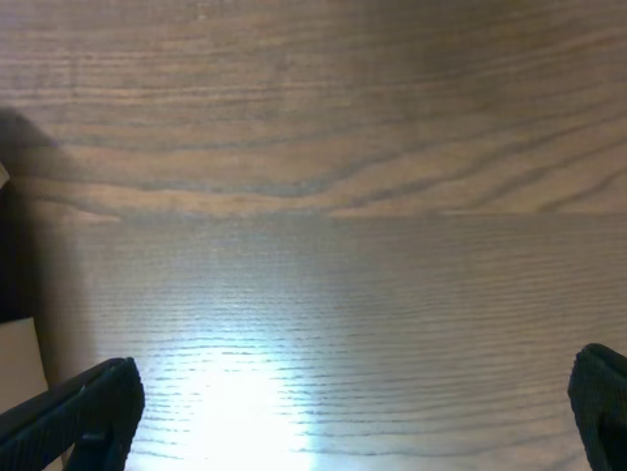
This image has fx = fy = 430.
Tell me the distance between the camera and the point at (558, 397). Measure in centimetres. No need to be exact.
27
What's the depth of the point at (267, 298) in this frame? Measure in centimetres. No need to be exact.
29
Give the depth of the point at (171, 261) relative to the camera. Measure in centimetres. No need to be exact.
29
